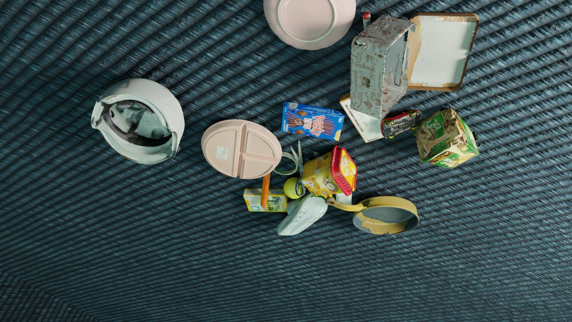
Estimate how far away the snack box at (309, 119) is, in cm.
106.0
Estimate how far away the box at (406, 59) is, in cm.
85.7
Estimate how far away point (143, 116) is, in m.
0.996
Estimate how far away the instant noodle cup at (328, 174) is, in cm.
113.1
